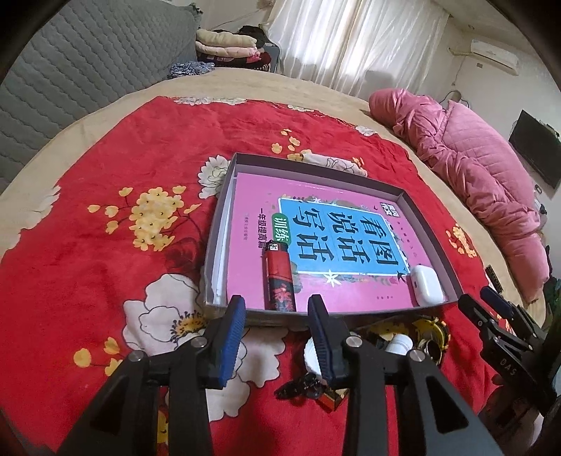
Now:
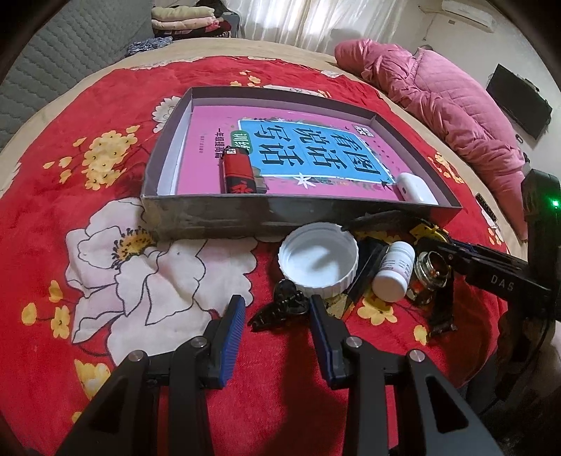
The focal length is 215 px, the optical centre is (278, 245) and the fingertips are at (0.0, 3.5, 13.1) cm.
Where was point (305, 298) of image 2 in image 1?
[321, 385]
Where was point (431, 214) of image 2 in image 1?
[433, 310]
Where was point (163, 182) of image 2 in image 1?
[215, 274]
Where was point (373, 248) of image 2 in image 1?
[378, 342]
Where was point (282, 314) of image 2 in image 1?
[300, 391]
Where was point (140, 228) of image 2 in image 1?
[196, 312]
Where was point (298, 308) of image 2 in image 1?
[315, 393]
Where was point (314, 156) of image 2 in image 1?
[343, 249]
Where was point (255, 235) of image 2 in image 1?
[288, 326]
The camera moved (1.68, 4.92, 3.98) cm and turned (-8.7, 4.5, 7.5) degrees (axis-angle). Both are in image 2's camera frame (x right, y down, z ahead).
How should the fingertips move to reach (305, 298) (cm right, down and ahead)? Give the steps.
Match in image 1: (321, 385)
Lens distortion: too large to triangulate
Depth ≈ 11.9 cm
Right of the camera = (x - centre x) · depth / focal length = (305 - 278) · 11.9 / 215 = 1.5 cm
Down from the camera = (y - centre y) · depth / focal length = (298 - 245) · 11.9 / 215 = 2.9 cm
Offset = (right, down, depth) - fingertips = (1.5, 2.9, 11.9) - (0.0, 3.5, 13.1) = (1.5, -0.6, -1.2) cm
Between the fingers? yes
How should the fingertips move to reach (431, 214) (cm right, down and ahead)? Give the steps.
Match in image 1: (433, 310)
Lens distortion: too large to triangulate
Depth ≈ 16.7 cm
Right of the camera ≈ 14.7 cm
Down from the camera ≈ -3.0 cm
Offset = (right, down, depth) - fingertips = (14.7, -3.0, 16.7) - (0.0, 3.5, 13.1) = (14.7, -6.5, 3.6) cm
Between the fingers? no
